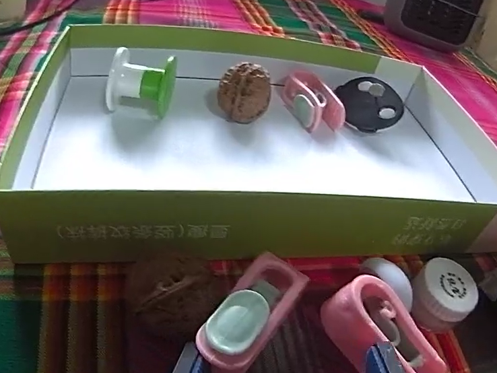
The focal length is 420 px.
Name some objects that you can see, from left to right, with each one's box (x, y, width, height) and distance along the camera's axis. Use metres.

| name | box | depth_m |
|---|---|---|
| green and white spool | [105, 47, 71, 71] | 0.189 |
| pink clip | [281, 69, 64, 64] | 0.229 |
| black round object | [335, 75, 70, 58] | 0.241 |
| white bottle cap | [360, 257, 53, 53] | 0.148 |
| white bottle cap | [411, 257, 67, 76] | 0.154 |

